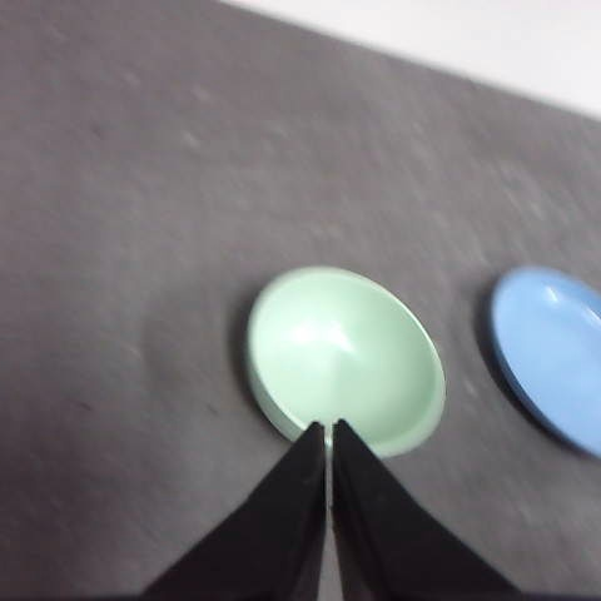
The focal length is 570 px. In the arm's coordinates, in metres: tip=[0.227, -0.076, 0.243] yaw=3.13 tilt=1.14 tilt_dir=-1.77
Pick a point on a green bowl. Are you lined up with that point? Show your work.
Green bowl: pixel (346, 358)
Where the gripper would land, going straight down: below the picture
Offset right in the picture ≈ 0.096 m
Offset up in the picture ≈ 0.191 m
Picture right, in the arm's axes = (cos(yaw), sin(yaw)) = (cos(3.13), sin(3.13)) = (-1.000, 0.012)
Picture up, in the arm's axes = (-sin(yaw), cos(yaw)) = (-0.012, -1.000)
Move = offset right × picture right + offset up × picture up = 0.096 × (-1.000, 0.012) + 0.191 × (-0.012, -1.000) = (-0.098, -0.190) m
Target = tip + move = (0.227, -0.076) + (-0.098, -0.190) = (0.129, -0.266) m
Length of the move = √((-0.098)² + (-0.190)²) = 0.214 m
Lined up (within 0.02 m)? 0.214 ≥ 0.02, so no
